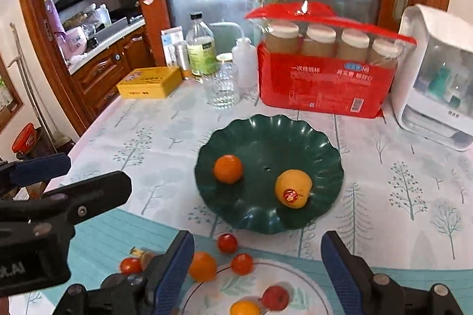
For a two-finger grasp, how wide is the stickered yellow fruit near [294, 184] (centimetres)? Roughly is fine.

roughly 5 centimeters

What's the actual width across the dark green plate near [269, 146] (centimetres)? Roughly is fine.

roughly 24 centimeters

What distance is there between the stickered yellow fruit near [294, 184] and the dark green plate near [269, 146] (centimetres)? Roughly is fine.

roughly 13 centimeters

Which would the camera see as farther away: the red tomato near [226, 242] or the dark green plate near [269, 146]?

the dark green plate

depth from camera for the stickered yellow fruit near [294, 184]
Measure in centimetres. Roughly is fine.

roughly 31 centimeters

